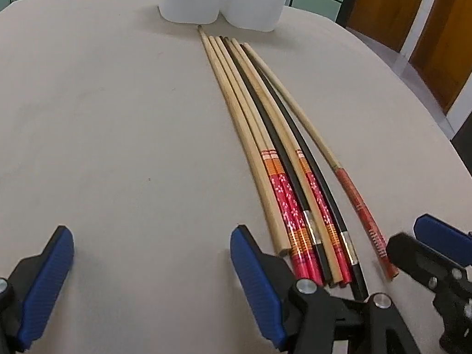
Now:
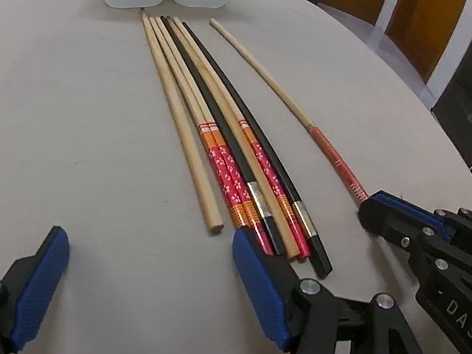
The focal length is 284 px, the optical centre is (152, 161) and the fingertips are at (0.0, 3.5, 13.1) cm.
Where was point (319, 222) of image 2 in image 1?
[358, 251]
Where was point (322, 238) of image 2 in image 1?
[361, 267]
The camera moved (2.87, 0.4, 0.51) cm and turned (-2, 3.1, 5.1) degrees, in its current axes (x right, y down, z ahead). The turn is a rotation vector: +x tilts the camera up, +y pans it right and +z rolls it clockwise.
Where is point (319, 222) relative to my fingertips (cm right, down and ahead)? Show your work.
In image 1: (358, 251)
Lens distortion: too large to triangulate
Depth ≈ 12.3 cm
Right of the camera ≈ 8.4 cm
Down from the camera ≈ 3.1 cm
Offset = (right, down, depth) − fingertips = (8.4, 3.1, 12.3) − (0.0, 3.5, 13.1) = (8.4, -0.4, -0.8) cm
Between the fingers? no
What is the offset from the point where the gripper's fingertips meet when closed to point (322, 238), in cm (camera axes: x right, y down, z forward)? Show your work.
In image 1: (361, 267)
Lens distortion: too large to triangulate
Depth ≈ 11.7 cm
Right of the camera ≈ 8.3 cm
Down from the camera ≈ 3.8 cm
Offset = (right, down, depth) − fingertips = (8.3, 3.8, 11.7) − (0.0, 3.5, 13.1) = (8.3, 0.3, -1.4) cm
Between the fingers? no
